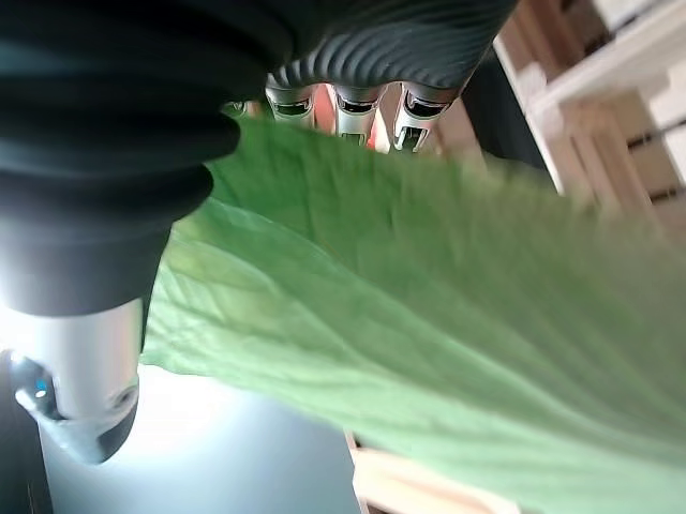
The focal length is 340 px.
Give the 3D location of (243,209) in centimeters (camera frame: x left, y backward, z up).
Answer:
(3.0, -12.3, 2.3)

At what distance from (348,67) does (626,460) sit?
0.499 feet

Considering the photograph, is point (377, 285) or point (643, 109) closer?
point (377, 285)

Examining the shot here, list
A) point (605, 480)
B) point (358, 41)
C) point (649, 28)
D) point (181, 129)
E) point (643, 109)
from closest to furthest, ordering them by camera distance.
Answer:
point (181, 129)
point (358, 41)
point (605, 480)
point (649, 28)
point (643, 109)

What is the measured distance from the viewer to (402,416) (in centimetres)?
12.0

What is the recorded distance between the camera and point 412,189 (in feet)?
0.436

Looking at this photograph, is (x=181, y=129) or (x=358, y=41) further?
(x=358, y=41)

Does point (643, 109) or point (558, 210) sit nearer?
point (558, 210)

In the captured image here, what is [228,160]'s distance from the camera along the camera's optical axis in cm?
12.0

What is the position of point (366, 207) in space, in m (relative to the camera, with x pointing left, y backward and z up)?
(-0.015, -0.130, 0.025)

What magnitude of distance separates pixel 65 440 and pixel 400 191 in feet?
0.408

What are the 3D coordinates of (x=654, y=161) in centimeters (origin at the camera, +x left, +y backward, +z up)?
(-44.0, -45.2, 14.9)

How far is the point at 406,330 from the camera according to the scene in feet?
0.452

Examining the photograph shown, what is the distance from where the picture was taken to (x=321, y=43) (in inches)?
2.89

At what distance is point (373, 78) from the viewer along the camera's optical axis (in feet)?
0.309

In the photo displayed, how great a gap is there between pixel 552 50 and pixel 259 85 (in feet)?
1.979

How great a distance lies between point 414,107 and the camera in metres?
0.126

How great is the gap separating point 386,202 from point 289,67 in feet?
0.202

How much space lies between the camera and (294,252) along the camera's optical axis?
12.7 centimetres

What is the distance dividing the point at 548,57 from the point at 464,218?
52.1cm

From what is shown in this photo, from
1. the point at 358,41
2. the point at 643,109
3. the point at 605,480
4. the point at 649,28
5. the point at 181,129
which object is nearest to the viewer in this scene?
the point at 181,129

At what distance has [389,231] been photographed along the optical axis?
0.129 metres
